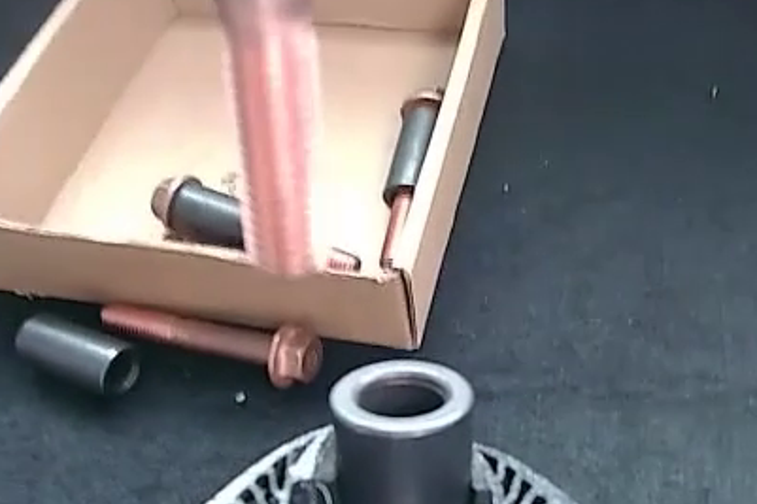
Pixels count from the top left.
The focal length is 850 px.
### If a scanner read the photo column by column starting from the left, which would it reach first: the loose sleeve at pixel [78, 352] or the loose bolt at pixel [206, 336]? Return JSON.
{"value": "the loose sleeve"}

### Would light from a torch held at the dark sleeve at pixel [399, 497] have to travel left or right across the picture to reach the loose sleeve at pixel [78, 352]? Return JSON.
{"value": "left"}

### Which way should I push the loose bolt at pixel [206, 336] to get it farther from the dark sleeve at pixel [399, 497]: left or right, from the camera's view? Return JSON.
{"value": "left"}

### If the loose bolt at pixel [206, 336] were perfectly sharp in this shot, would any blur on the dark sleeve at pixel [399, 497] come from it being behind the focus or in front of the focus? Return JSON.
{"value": "in front of the focus"}

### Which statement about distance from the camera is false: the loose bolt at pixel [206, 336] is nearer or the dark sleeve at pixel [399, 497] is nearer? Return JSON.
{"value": "the loose bolt is nearer"}

